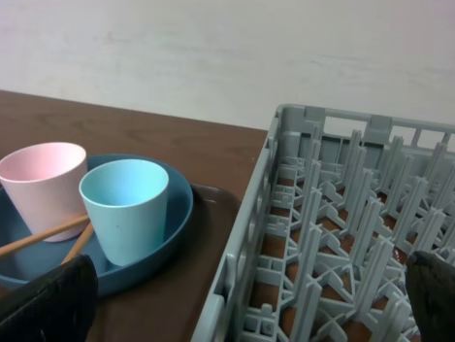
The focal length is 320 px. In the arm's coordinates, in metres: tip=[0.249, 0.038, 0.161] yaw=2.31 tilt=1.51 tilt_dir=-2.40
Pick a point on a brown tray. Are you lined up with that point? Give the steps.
Brown tray: pixel (151, 312)
Spot straight below the gripper: below the image
Gap right in the image ≈ -0.073 m
Gap up in the image ≈ 0.110 m
Image right, in the arm's axes = (cos(yaw), sin(yaw)) = (cos(2.31), sin(2.31)) = (-0.674, 0.739)
Image up, in the arm's axes = (-sin(yaw), cos(yaw)) = (-0.739, -0.674)
Move = gap right × image right + gap up × image up = -0.073 × (-0.674, 0.739) + 0.110 × (-0.739, -0.674) = (-0.032, -0.128) m
Goal = tip + move = (0.249, 0.038) + (-0.032, -0.128) = (0.217, -0.090) m
Length of the move = √((-0.032)² + (-0.128)²) = 0.132 m
Lined up (within 0.02 m)? 0.132 ≥ 0.02, so no
